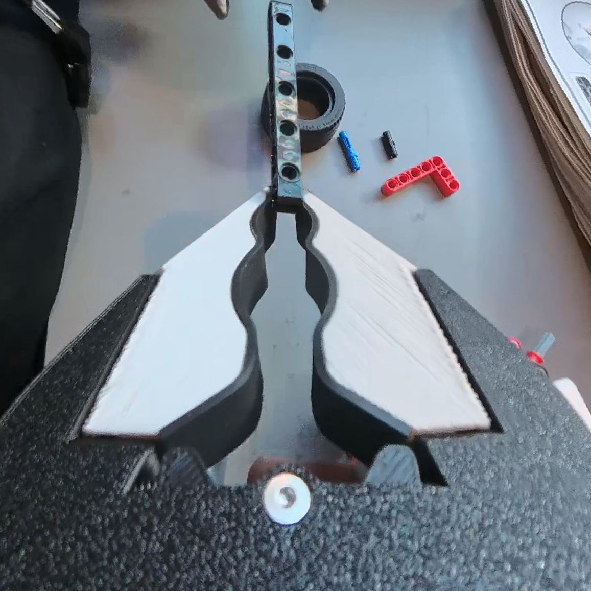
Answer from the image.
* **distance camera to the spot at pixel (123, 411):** 6.9 centimeters
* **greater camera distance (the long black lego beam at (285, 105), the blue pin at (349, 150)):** the blue pin
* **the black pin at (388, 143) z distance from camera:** 22.3 centimeters
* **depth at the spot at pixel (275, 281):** 20.5 centimeters
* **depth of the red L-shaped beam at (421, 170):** 22.0 centimeters
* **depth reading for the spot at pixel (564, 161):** 23.0 centimeters
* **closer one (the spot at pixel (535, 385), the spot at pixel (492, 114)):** the spot at pixel (535, 385)
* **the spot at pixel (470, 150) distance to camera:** 23.7 centimeters
